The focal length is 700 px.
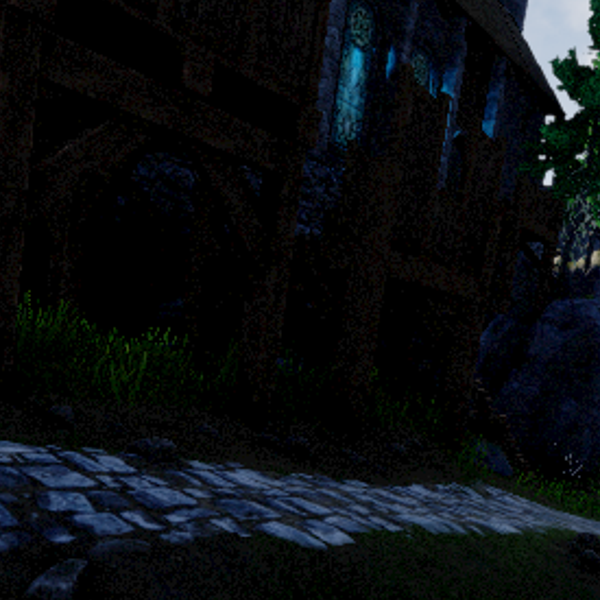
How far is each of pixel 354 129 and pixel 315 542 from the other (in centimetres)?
1713

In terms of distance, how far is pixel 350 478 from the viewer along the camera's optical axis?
6.68m

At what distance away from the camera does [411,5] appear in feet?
67.4

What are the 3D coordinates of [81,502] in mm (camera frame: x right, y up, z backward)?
(-1147, -1088, -3714)

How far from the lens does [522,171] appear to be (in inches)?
1066

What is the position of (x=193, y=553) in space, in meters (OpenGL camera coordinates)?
(-0.53, -1.26, -3.38)

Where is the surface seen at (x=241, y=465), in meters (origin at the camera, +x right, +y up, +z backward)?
(-0.48, -1.38, -5.70)

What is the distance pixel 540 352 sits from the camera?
22678 mm

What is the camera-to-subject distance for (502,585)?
4.66 m

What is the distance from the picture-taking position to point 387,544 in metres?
4.35

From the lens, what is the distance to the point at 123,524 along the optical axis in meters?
3.56

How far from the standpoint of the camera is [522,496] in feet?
36.2

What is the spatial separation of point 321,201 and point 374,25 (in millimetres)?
5554

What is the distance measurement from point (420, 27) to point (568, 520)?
1632 cm

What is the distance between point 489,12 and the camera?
2569 cm
